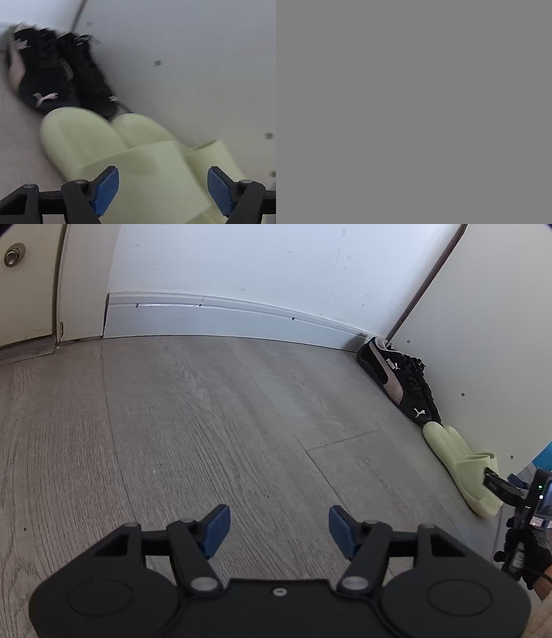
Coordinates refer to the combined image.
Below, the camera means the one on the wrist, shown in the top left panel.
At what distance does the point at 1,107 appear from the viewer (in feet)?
0.970

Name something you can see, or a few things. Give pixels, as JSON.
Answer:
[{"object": "slides", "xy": [133, 164]}]

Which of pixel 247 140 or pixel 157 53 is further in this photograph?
pixel 157 53

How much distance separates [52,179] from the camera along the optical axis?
0.754 feet

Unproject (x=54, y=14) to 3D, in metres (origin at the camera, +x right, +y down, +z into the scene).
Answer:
(-0.200, -0.227, 0.486)

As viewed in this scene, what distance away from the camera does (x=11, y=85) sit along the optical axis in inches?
14.02

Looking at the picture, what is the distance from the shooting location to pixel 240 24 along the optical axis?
301 mm

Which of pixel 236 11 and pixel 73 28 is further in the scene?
pixel 73 28

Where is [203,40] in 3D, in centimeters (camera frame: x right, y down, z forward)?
(9.9, -11.1, 33.9)

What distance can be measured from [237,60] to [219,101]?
0.067 m

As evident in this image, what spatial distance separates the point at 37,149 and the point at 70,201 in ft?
0.685

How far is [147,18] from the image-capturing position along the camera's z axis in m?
0.401

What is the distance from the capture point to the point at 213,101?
33.8 cm

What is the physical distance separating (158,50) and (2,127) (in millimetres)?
277

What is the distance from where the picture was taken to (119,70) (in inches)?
17.73

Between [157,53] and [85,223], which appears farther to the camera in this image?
[157,53]

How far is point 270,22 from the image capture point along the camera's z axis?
27.7 cm

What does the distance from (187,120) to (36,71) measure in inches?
9.91
